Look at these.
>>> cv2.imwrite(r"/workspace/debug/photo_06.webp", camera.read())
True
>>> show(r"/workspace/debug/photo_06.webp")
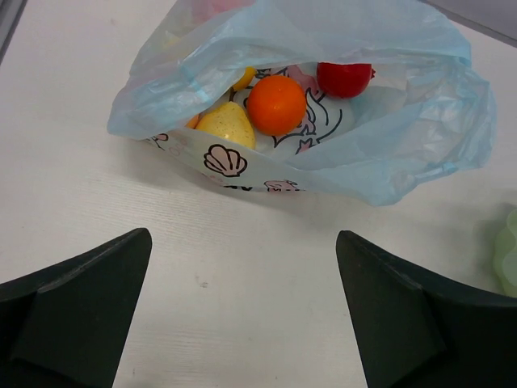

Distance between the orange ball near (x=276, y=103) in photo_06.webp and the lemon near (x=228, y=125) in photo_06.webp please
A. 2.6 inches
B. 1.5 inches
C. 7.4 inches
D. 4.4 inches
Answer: A. 2.6 inches
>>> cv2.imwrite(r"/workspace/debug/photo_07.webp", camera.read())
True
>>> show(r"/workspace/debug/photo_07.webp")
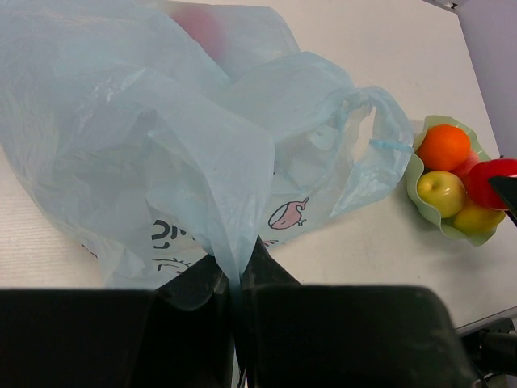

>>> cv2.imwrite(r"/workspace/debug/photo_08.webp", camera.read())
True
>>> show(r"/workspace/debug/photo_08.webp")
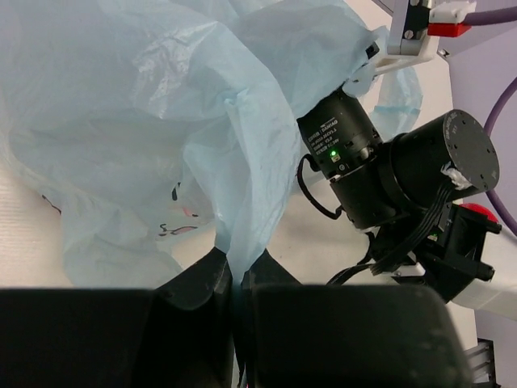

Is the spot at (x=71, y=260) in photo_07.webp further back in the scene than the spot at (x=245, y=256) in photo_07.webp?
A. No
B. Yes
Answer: B. Yes
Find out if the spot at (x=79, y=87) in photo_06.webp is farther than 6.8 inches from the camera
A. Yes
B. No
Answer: A. Yes
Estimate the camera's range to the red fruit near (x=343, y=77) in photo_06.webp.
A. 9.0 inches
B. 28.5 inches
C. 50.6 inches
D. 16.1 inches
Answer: D. 16.1 inches
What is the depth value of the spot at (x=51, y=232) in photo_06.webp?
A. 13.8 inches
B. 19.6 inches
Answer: A. 13.8 inches
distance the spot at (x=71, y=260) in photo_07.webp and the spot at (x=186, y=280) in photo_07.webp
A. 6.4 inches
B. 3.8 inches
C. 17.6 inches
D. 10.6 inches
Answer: D. 10.6 inches
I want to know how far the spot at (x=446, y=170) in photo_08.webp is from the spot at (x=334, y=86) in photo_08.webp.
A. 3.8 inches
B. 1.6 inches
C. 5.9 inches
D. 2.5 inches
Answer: A. 3.8 inches
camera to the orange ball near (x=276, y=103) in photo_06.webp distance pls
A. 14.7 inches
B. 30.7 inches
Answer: A. 14.7 inches
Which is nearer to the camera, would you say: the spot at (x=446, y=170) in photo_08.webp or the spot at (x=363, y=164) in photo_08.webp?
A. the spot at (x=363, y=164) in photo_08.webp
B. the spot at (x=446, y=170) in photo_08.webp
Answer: B. the spot at (x=446, y=170) in photo_08.webp
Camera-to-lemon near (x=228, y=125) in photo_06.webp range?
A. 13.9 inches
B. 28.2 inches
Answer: A. 13.9 inches
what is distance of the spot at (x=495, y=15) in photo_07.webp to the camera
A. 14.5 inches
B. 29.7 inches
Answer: B. 29.7 inches
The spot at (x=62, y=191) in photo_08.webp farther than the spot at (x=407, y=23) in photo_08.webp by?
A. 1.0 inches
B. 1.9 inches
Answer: B. 1.9 inches
